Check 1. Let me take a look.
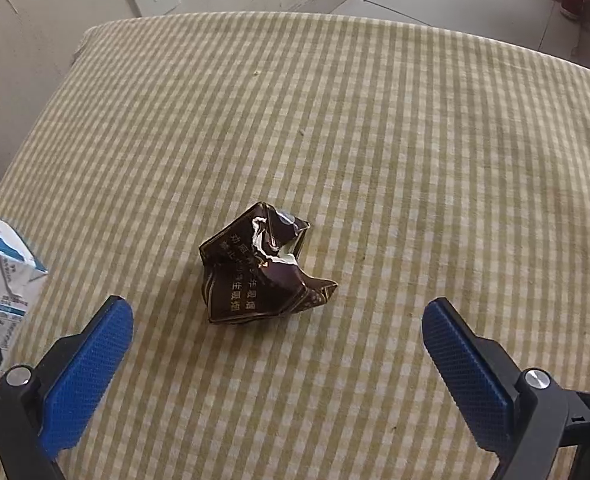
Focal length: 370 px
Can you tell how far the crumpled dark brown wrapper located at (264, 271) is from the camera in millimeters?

The depth is 155 mm.

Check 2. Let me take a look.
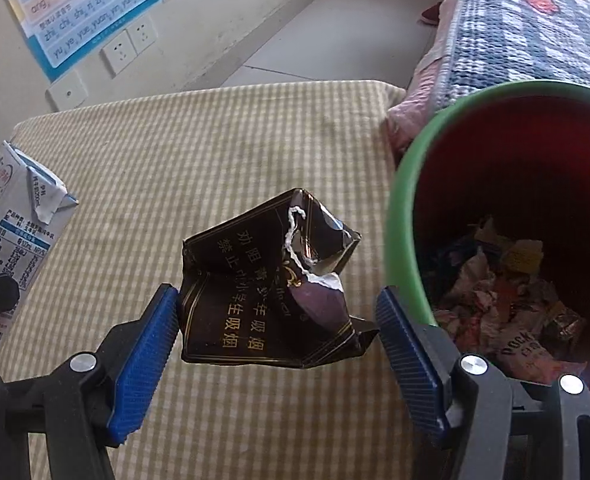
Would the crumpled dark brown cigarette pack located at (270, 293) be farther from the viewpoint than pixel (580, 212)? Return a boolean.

false

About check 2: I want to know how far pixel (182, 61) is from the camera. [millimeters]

The camera is 957 mm from pixel (182, 61).

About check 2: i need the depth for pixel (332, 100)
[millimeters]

Approximately 380 mm.

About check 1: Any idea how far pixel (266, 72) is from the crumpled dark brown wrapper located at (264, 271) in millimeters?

I get 167 mm.

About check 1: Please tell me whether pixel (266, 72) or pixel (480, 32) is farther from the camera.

Pixel (480, 32) is the farther one.

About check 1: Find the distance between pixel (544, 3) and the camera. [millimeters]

Close to 872 mm.

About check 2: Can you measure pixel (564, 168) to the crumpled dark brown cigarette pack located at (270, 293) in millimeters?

It's about 290 mm.

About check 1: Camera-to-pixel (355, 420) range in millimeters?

The depth is 163 mm.

